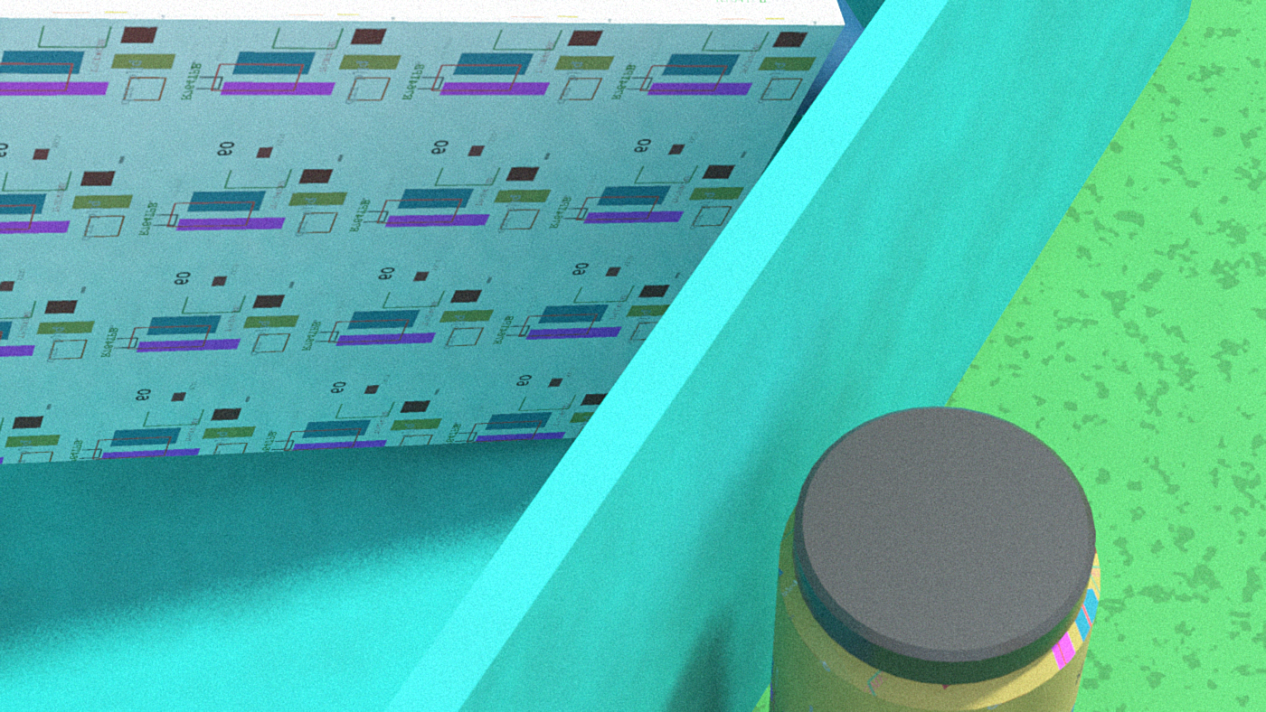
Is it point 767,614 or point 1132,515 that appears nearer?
point 767,614

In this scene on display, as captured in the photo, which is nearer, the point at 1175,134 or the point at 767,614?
the point at 767,614

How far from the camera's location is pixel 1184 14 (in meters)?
1.041

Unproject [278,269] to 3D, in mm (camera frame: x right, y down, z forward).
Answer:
(-94, -23, 830)

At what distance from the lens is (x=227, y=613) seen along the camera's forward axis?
0.915 metres

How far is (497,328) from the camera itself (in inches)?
34.69

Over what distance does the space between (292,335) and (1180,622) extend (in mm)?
273

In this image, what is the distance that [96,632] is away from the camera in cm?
91.1

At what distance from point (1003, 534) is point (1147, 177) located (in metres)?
0.288

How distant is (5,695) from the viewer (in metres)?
0.899

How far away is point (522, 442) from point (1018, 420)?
152 millimetres

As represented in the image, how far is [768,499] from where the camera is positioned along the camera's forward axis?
2.660 ft

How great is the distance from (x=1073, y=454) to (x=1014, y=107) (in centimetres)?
12.8

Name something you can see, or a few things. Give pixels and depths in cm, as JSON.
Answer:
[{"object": "jar", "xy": [935, 572], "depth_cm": 74.9}]

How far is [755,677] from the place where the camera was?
884 mm

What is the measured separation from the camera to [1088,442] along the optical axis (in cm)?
95.4

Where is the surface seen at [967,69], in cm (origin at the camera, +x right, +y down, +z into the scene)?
(8.6, -7.4, 80.8)

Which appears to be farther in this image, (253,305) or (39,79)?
(253,305)
